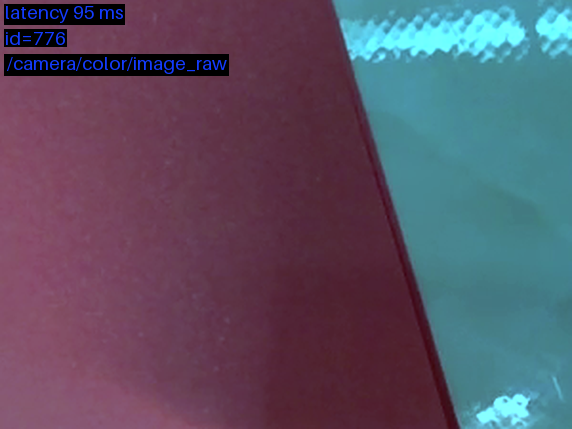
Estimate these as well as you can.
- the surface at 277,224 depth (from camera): 3.6 inches.
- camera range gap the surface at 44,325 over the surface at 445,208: 1.3 inches.
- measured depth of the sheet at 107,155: 4.0 inches.
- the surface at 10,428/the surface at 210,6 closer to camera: The surface at 210,6.
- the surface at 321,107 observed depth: 3.4 inches.
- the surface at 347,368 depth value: 3.7 inches.
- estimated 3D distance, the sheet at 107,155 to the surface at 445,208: 1.8 inches.
